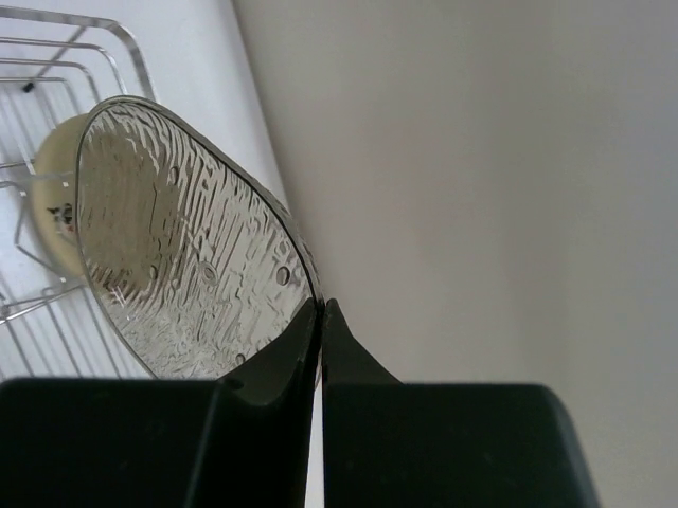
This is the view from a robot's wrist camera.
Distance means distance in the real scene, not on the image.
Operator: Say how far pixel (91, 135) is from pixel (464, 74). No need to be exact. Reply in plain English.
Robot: Pixel (91, 135) and pixel (464, 74) sit about 42 cm from each other.
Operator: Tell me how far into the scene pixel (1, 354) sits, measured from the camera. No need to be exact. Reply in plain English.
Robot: Looking through the camera, pixel (1, 354) is about 32 cm away.
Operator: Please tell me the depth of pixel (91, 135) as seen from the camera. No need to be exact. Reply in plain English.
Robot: The z-distance from the camera to pixel (91, 135) is 19 cm.
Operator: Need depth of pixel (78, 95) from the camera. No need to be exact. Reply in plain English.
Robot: Pixel (78, 95) is at a depth of 38 cm.
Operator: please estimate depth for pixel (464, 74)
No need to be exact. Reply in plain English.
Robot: The camera sees pixel (464, 74) at a depth of 48 cm.
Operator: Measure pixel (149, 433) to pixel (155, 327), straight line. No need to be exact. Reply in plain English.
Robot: The estimated distance from pixel (155, 327) to pixel (149, 433) is 19 cm.
